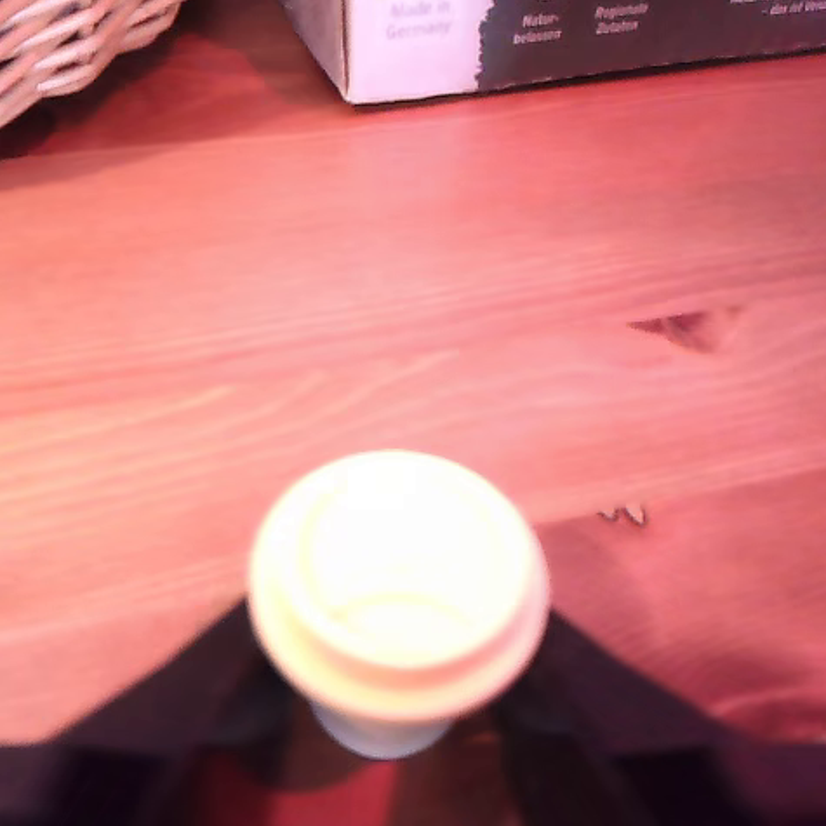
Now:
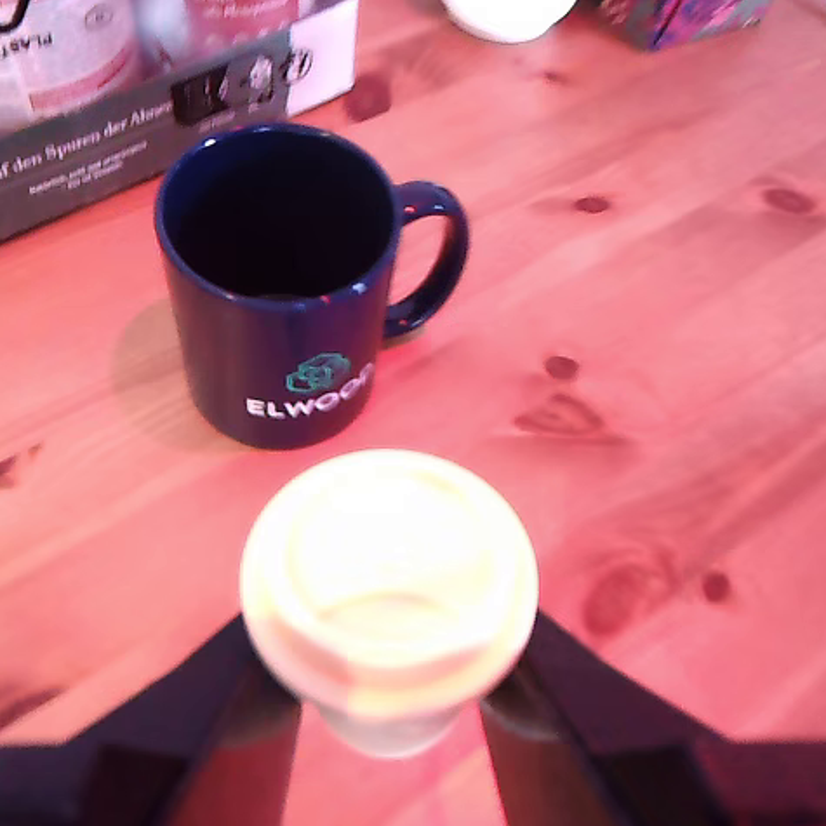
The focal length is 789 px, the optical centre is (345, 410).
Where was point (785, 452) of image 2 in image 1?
out of view
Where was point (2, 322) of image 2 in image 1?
[659, 153]
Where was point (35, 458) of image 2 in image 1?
[736, 322]
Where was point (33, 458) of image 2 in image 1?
[734, 322]
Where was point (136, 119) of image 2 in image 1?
out of view
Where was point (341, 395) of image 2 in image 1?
out of view
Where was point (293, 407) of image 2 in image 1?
out of view
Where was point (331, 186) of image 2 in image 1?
out of view
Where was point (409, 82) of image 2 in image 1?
out of view
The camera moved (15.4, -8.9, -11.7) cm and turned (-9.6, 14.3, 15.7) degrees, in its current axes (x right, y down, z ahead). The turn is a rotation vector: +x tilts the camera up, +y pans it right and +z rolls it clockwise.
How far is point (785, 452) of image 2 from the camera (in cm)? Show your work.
In image 1: out of view, so can't triangulate
Estimated depth ≈ 34.0 cm
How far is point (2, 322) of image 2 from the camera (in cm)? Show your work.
In image 1: (659, 153)
Lens distortion: small
With the camera's turn undone = (659, 153) rotated by (9.6, -14.3, -15.7) degrees = (366, -35)
Parallax in x = 366 - 2 = 364 px
Pixels from centre = 366 - 345 = 21 px
Depth = (focal length * move right - pixels from centre * move ahead) / parallax = (789 * 15.4 - 21 * (-11.7)) / 364 = (12150.6 - (-245.7)) / 364 = 12396.3 / 364 = 34.1 cm
